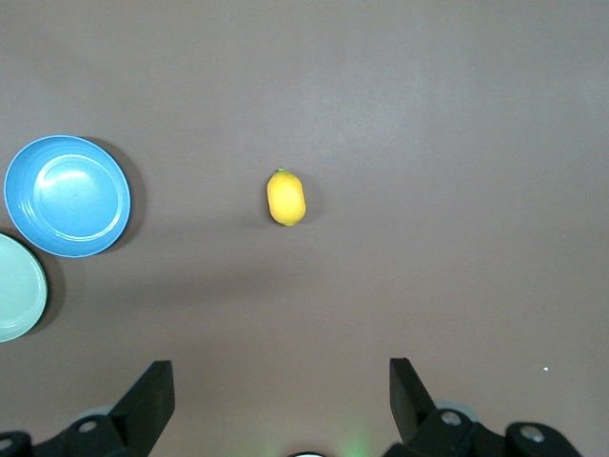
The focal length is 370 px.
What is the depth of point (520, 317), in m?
0.676
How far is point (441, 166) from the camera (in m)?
0.621
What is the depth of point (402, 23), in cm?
57.8
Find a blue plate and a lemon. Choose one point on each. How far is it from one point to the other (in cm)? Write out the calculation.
Blue plate: at (67, 194), depth ≈ 60.4 cm
Lemon: at (285, 199), depth ≈ 56.3 cm
Difference across the image ≈ 36.5 cm
Depth difference = 60.4 − 56.3 = 4.1 cm
Straight-line distance = √(difference across the image² + depth difference²) = √(36.5² + 4.1²) = 36.7 cm
